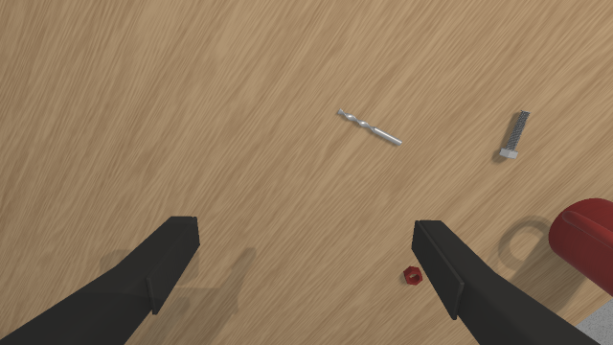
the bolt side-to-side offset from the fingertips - right by 176mm
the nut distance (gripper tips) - 265mm
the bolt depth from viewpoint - 257mm
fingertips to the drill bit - 186mm
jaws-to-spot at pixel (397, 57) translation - right by 72mm, up by 55mm, forward by 182mm
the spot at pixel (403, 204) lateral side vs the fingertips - right
